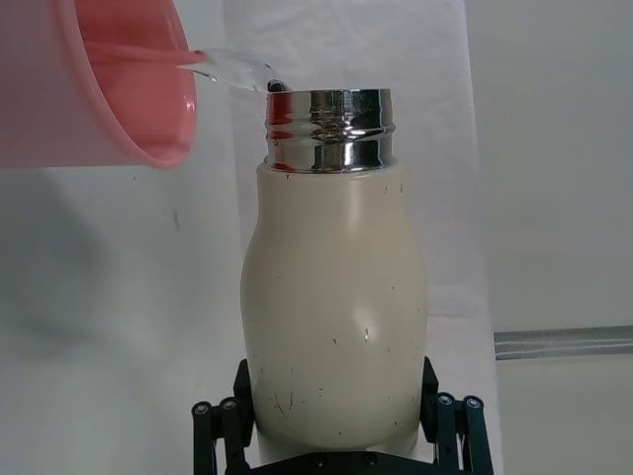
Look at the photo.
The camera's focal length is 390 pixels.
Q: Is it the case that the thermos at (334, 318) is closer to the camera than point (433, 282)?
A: Yep.
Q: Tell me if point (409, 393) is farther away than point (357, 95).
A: Yep.
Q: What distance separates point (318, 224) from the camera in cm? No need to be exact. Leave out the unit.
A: 11
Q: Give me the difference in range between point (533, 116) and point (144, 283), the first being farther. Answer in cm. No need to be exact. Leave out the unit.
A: 44
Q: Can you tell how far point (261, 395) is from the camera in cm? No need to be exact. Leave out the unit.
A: 14
